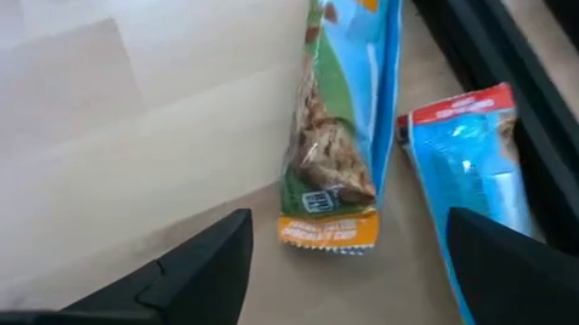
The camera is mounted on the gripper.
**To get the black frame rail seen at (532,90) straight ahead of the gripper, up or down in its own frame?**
up

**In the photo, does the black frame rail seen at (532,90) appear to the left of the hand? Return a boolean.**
false

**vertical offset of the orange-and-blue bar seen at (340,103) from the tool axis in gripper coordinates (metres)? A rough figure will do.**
up: 0.03m

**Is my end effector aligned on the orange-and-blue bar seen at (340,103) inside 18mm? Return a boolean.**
false

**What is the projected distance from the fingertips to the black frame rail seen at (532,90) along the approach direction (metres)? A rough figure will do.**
0.04m

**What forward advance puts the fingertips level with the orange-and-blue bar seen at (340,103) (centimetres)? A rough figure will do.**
3cm

